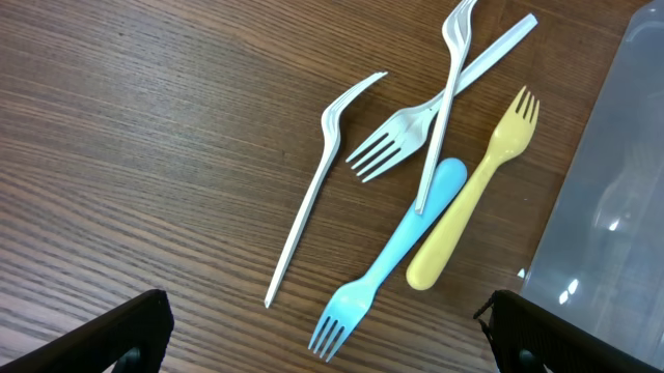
What distance is the spot at pixel (311, 16) from the camera at?
Answer:
22.0 centimeters
how far apart the spot at pixel (363, 246) and the spot at pixel (311, 16)
Answer:
15.6 centimeters
Any idea how far the spot at pixel (344, 183) is from the spot at pixel (296, 224)?
Answer:
4.2 centimeters
Which is nearer to us in this shot, the spot at pixel (505, 337) or the spot at pixel (266, 61)?
Answer:
the spot at pixel (505, 337)
is the spot at pixel (344, 183) further away than 50 centimeters from cam
Answer yes or no.
Answer:
no
Taking depth into account, what's the distance between the spot at pixel (505, 337) and the spot at pixel (266, 61)?
Answer:
19.8 centimeters
distance camera the spot at pixel (296, 224)
Answer:
21.9 centimeters
Can you tell how far the spot at pixel (263, 320) is from the camera?
Answer:
22.2 centimeters
